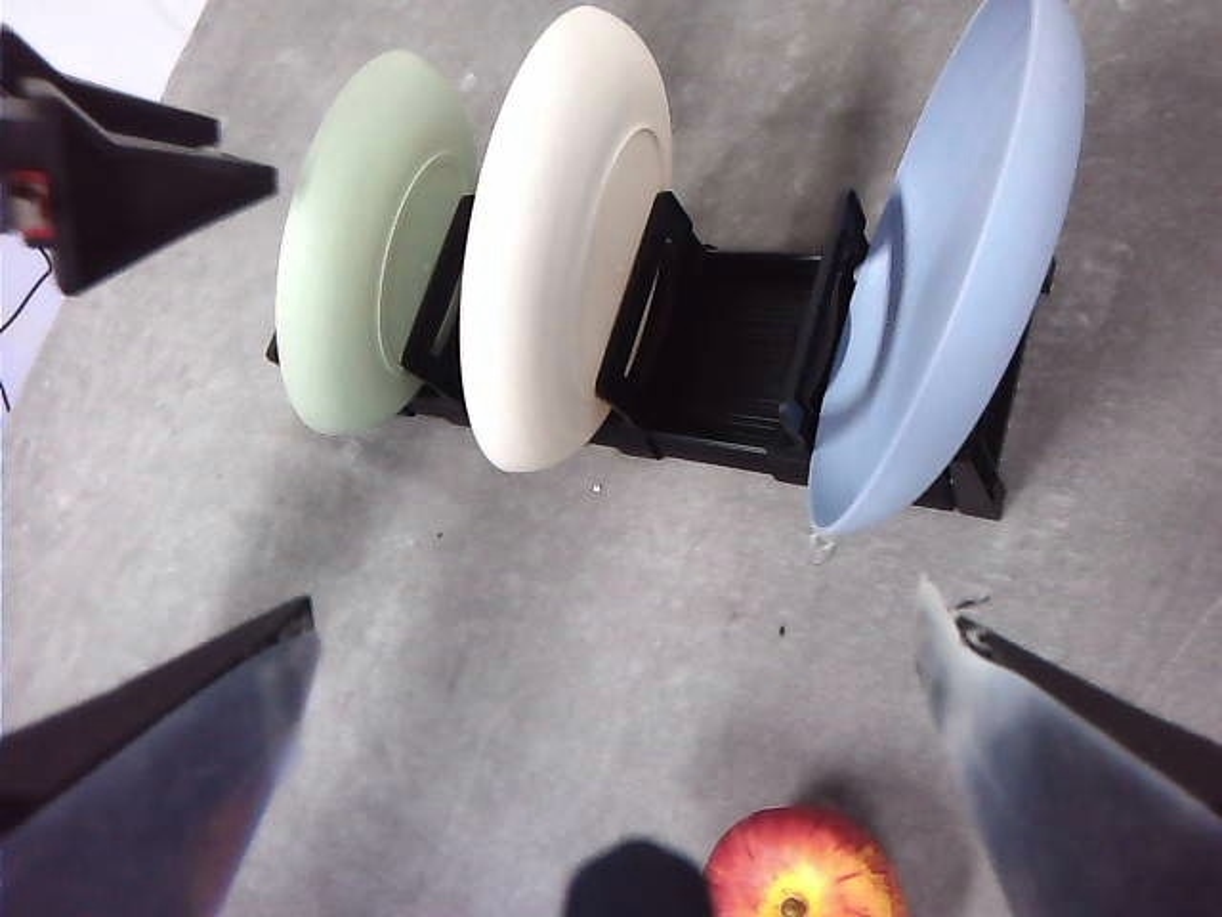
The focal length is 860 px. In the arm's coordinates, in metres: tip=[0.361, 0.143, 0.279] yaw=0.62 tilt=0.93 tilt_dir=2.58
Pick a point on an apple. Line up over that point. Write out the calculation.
Apple: at (802, 868)
Where the gripper would land: (915, 788)
Error right in the image ~ -0.032 m
Error up in the image ~ -0.029 m
Image right, in the arm's axes = (cos(yaw), sin(yaw)) = (cos(0.62), sin(0.62)) = (0.814, 0.581)
Image up, in the arm's axes = (-sin(yaw), cos(yaw)) = (-0.581, 0.814)
Move = error right * image right + error up * image up = -0.032 * (0.814, 0.581) + (-0.029) * (-0.581, 0.814) = (-0.009, -0.042) m
Goal = tip + move = (0.361, 0.143) + (-0.009, -0.042) = (0.352, 0.101) m
Distance to move = sqrt((-0.009)**2 + (-0.042)**2) = 0.043 m
Lined up before moving (within 0.02 m)? 0.043 >= 0.02, so no
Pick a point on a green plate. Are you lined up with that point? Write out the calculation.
Green plate: at (361, 239)
Where the gripper would land: (915, 788)
Error right in the image ~ -0.184 m
Error up in the image ~ 0.222 m
Image right, in the arm's axes = (cos(yaw), sin(yaw)) = (cos(0.62), sin(0.62)) = (0.814, 0.581)
Image up, in the arm's axes = (-sin(yaw), cos(yaw)) = (-0.581, 0.814)
Move = error right * image right + error up * image up = -0.184 * (0.814, 0.581) + 0.222 * (-0.581, 0.814) = (-0.279, 0.074) m
Goal = tip + move = (0.361, 0.143) + (-0.279, 0.074) = (0.082, 0.217) m
Distance to move = sqrt((-0.279)**2 + 0.074**2) = 0.289 m
Lined up (within 0.02 m)? 0.289 >= 0.02, so no
